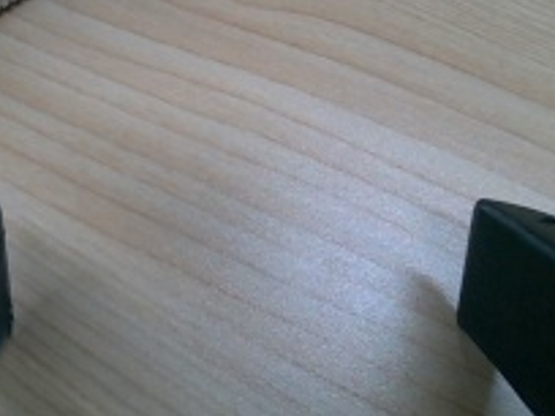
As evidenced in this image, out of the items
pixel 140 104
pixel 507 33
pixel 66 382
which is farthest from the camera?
pixel 507 33

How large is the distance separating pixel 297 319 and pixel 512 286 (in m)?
0.035

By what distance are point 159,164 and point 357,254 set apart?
1.64 inches

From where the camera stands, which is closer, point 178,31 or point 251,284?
point 251,284

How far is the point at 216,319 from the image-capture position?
10.2 cm

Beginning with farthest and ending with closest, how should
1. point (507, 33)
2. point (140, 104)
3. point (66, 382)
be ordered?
point (507, 33) > point (140, 104) > point (66, 382)

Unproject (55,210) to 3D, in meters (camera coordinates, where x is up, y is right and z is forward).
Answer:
(-0.001, -0.042, 0.108)

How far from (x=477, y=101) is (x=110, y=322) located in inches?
3.50

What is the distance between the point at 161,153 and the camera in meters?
0.117

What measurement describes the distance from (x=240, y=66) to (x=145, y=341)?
0.209 feet

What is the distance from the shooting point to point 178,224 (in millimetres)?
110

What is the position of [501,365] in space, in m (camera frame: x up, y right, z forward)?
(-0.022, 0.030, 0.087)

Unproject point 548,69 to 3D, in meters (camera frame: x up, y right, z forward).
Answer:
(0.031, 0.059, 0.140)

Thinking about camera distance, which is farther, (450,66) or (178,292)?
(450,66)

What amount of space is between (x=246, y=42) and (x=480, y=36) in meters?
0.054

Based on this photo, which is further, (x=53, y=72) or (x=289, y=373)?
(x=53, y=72)

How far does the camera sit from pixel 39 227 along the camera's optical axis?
10.6 cm

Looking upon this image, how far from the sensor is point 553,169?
0.415 ft

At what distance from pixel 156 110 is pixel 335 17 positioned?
49 millimetres

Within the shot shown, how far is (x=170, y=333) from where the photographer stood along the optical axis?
0.328 feet

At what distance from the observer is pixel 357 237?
0.372 ft

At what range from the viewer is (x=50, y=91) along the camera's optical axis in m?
0.120

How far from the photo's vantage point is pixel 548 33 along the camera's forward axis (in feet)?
0.476
